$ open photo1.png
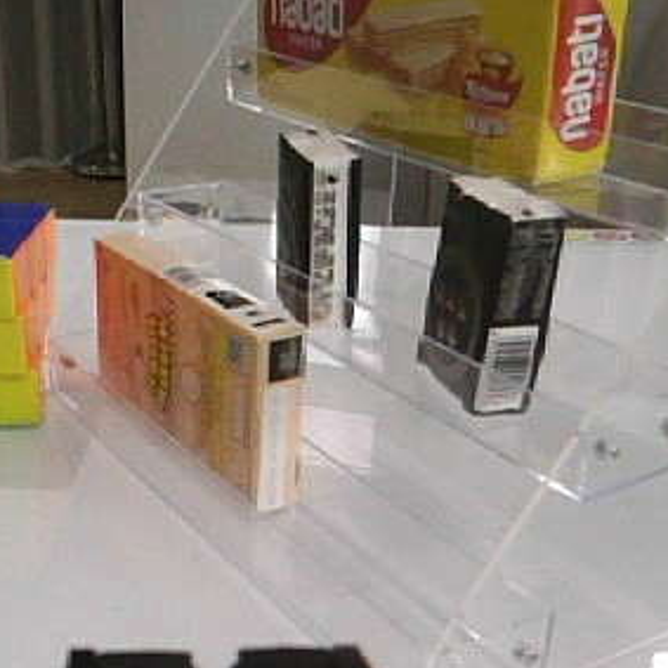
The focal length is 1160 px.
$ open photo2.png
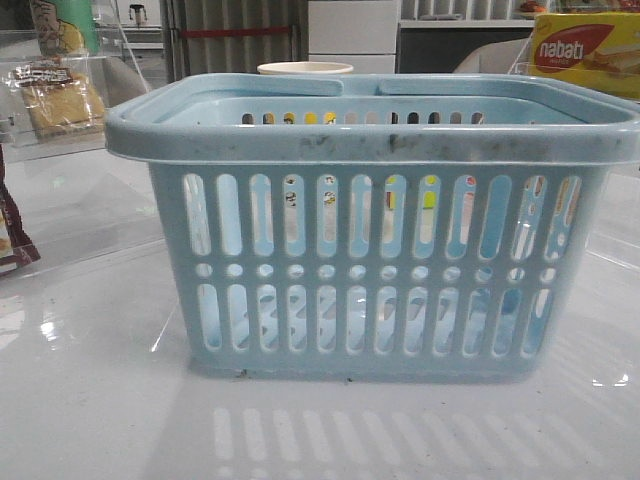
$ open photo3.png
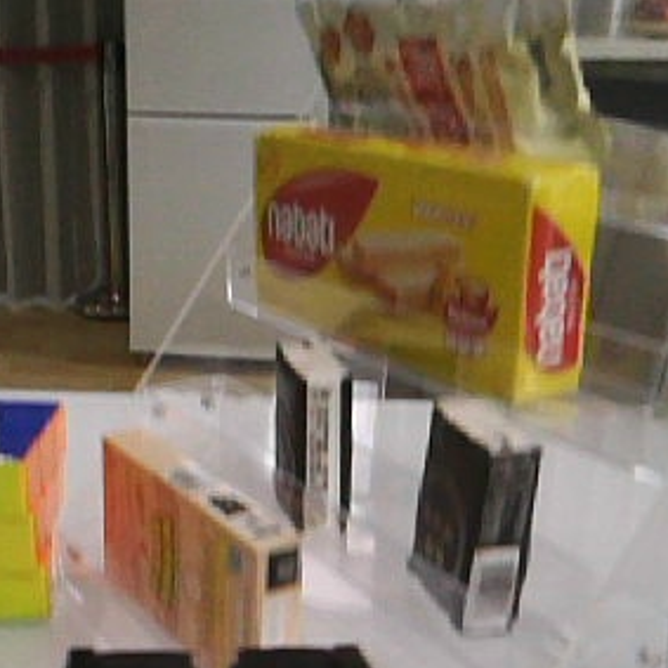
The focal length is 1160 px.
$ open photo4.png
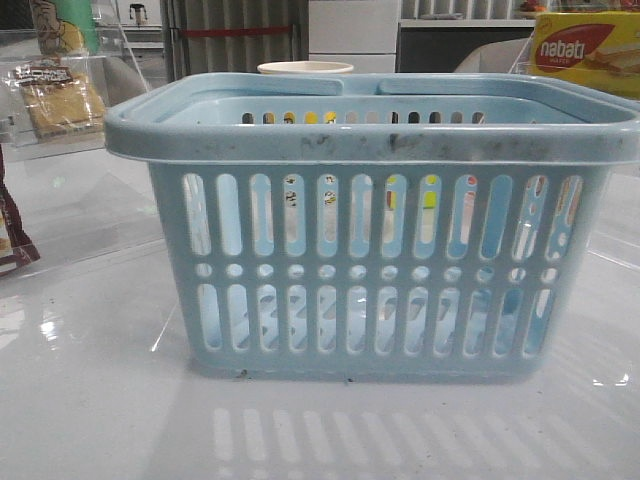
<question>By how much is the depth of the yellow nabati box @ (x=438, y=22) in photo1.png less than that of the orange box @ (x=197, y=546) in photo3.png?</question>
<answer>0.074 meters</answer>
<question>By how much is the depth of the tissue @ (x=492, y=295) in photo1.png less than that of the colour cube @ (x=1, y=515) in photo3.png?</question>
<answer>0.171 meters</answer>
